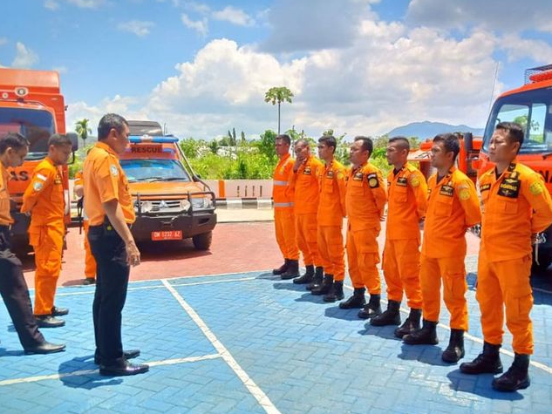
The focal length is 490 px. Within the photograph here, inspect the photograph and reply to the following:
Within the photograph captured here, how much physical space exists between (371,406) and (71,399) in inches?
81.8

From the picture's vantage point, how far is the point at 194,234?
8866mm

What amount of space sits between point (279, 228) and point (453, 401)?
411 cm

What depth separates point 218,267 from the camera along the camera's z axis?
8.06m

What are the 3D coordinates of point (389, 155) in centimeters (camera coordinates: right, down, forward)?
(110, -50, 473)

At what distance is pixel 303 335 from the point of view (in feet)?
15.3

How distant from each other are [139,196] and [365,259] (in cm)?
472

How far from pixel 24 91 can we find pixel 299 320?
236 inches

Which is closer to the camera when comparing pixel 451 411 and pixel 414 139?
pixel 451 411

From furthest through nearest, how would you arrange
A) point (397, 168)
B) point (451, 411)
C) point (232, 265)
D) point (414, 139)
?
point (414, 139) > point (232, 265) > point (397, 168) > point (451, 411)

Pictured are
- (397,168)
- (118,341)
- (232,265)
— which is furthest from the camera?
(232,265)

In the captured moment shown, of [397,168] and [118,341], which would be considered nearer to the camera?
[118,341]

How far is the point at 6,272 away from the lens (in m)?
4.15

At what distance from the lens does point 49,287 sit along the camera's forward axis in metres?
4.95

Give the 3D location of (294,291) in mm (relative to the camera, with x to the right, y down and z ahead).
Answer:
(238, 1098, 6344)

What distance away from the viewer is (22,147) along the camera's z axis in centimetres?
441

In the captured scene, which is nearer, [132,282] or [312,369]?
[312,369]

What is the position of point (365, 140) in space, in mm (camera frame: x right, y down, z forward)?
(969, -714, 5276)

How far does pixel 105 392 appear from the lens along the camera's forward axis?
3.54 m

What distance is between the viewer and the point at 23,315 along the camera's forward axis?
13.7ft

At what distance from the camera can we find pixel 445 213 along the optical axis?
404 centimetres

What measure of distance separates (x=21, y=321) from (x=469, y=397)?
3.62m

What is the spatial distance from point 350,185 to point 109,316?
9.14 feet
